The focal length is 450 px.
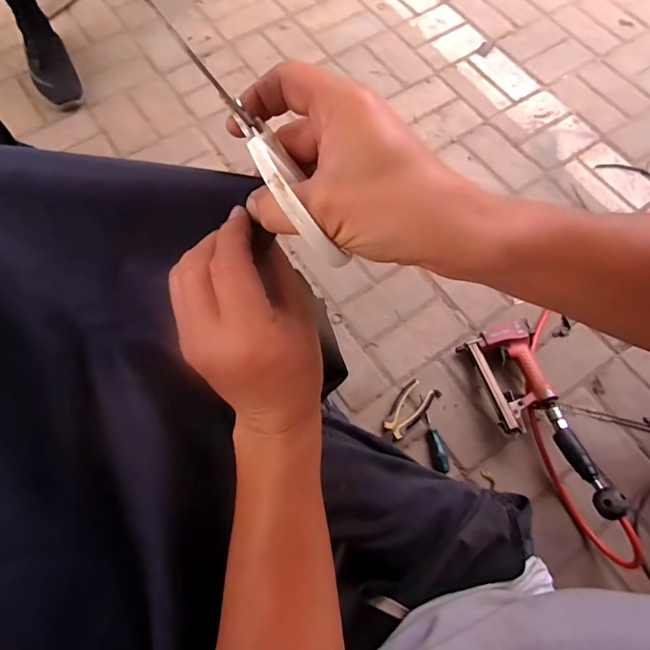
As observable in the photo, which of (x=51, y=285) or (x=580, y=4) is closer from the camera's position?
(x=51, y=285)

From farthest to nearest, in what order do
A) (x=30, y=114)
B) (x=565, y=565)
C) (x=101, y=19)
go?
(x=101, y=19)
(x=30, y=114)
(x=565, y=565)

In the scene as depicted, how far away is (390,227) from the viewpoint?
20.6cm

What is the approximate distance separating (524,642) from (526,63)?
129.2 centimetres

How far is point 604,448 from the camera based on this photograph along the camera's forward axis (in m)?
0.807

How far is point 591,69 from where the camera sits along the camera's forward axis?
1.154 meters

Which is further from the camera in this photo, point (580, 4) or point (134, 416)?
point (580, 4)

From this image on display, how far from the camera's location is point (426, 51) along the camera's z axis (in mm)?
1163

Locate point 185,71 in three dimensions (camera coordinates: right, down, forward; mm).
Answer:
(-366, -663, 1173)

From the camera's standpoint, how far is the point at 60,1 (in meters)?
1.210

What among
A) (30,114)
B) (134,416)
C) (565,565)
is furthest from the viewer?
(30,114)

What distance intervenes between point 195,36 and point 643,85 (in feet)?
3.840

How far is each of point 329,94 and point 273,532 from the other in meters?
0.242

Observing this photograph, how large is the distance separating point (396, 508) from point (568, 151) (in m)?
1.004

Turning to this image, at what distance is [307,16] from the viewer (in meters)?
1.225

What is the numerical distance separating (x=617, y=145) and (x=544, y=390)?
684 mm

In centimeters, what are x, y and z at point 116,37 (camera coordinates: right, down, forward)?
(-55.2, -75.9, 118.3)

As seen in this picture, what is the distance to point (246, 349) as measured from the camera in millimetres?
217

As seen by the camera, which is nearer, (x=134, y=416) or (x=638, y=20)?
(x=134, y=416)

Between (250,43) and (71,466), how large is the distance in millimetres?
1202

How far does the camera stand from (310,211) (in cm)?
20.6

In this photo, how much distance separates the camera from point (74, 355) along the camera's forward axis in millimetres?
379

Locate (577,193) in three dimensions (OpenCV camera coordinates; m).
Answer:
(0.566, -0.294, 1.005)
